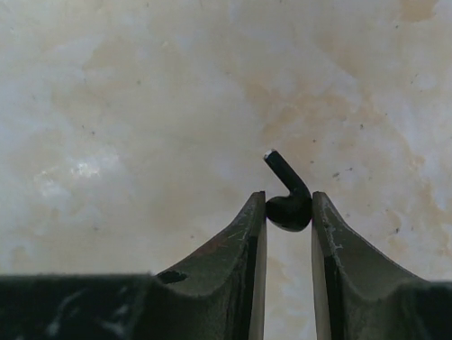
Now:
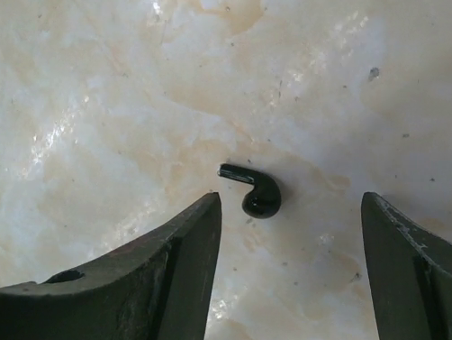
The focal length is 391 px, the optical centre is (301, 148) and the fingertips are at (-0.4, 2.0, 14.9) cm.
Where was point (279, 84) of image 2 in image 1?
[415, 75]
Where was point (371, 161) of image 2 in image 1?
[444, 152]
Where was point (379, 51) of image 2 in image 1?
out of view
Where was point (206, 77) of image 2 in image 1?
[362, 42]
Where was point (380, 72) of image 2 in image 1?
out of view
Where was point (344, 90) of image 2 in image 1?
out of view
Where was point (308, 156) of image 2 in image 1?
[407, 136]
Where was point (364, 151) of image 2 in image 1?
[444, 144]
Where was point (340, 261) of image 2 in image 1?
[391, 218]
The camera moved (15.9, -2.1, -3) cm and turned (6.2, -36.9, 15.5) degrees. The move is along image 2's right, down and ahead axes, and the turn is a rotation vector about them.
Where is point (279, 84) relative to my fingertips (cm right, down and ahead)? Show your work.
In image 1: (415, 75)
Lens distortion: small
With the camera's turn undone = (415, 75) rotated by (-6.2, 36.9, -15.5) degrees = (768, 3)
Parallax in x = 768 − 279 = 489 px
Pixels from centre = 768 − 301 = 467 px
Depth = (focal length × move right − pixels from centre × move ahead) ÷ parallax = (391 × 15.9 − 467 × (-3)) ÷ 489 = (6216.9 − (-1401)) ÷ 489 = 7617.9 ÷ 489 = 15.6 cm
Right of the camera = (x − centre x) × depth ÷ focal length = (279 − 301) × 15.6 ÷ 391 = -0.9 cm
Down from the camera = (y − centre y) × depth ÷ focal length = (84 − 148) × 15.6 ÷ 391 = -2.6 cm
Offset = (right, down, depth) − fingertips = (-0.9, -2.6, 15.6) − (-0.4, 2.0, 14.9) = (-0.5, -4.6, 0.7) cm
If I closed now, would that point be between the fingertips? no
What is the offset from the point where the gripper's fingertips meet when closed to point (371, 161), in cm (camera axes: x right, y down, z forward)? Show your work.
In image 1: (444, 152)
Lens distortion: small
With the camera's turn undone = (444, 152) rotated by (-6.2, 36.9, -15.5) degrees = (897, 96)
Parallax in x = 897 − 371 = 526 px
Pixels from centre = 897 − 301 = 596 px
Depth = (focal length × move right − pixels from centre × move ahead) ÷ parallax = (391 × 15.9 − 596 × (-3)) ÷ 526 = (6216.9 − (-1788)) ÷ 526 = 8004.9 ÷ 526 = 15.2 cm
Right of the camera = (x − centre x) × depth ÷ focal length = (371 − 301) × 15.2 ÷ 391 = 2.7 cm
Down from the camera = (y − centre y) × depth ÷ focal length = (161 − 148) × 15.2 ÷ 391 = 0.5 cm
Offset = (right, down, depth) − fingertips = (2.7, 0.5, 15.2) − (-0.4, 2.0, 14.9) = (3.1, -1.5, 0.3) cm
If I closed now, would that point be between the fingertips? maybe
